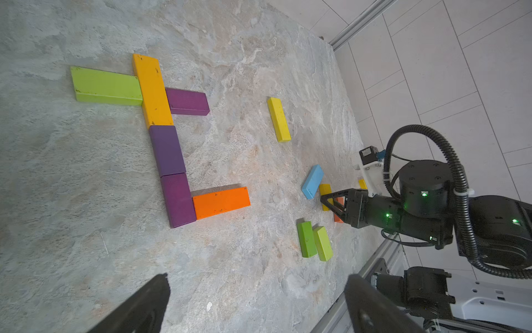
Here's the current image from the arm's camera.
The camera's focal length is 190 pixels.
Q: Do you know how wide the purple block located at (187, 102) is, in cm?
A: 3.2
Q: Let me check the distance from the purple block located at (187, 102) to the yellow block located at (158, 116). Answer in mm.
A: 47
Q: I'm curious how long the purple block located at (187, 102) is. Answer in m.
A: 0.054
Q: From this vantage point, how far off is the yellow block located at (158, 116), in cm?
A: 22.8
